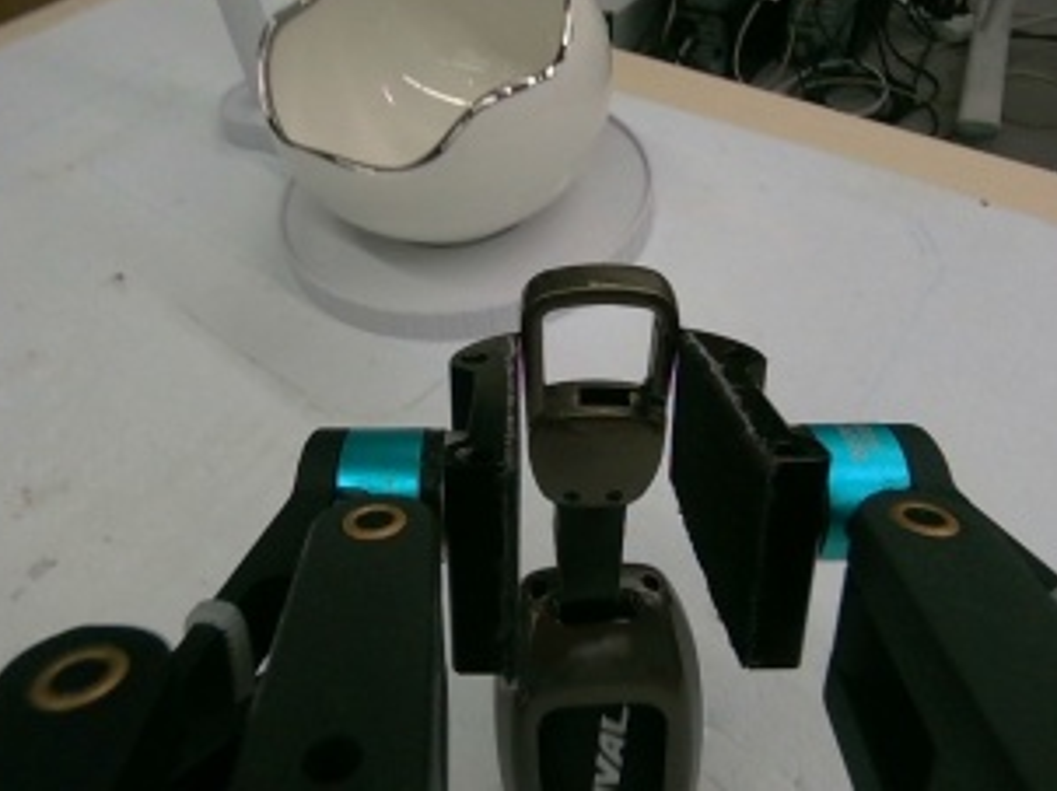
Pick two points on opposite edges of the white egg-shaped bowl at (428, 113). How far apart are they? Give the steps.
True size ~ 12.9 cm
Edges: (260, 98), (607, 98)
Size in the image = 607 - 260 = 347 px
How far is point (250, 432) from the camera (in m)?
0.276
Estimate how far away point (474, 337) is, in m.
0.298
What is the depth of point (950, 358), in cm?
27.3
